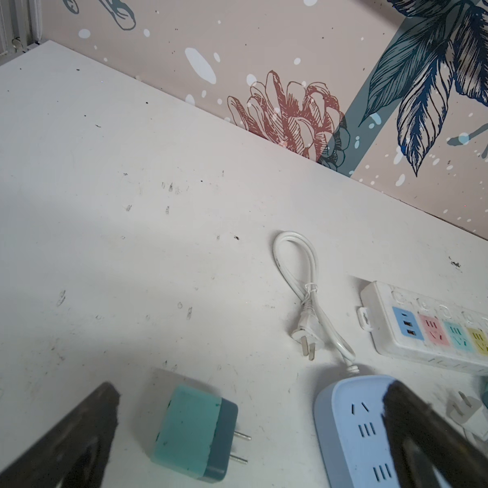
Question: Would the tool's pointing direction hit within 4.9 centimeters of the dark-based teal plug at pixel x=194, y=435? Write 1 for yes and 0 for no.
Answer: 0

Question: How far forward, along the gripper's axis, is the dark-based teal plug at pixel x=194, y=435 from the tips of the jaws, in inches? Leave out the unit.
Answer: 1.5

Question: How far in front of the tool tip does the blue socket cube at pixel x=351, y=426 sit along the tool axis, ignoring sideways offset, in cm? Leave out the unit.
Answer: 6.5

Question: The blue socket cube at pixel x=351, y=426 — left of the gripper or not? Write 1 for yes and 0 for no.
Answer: 0

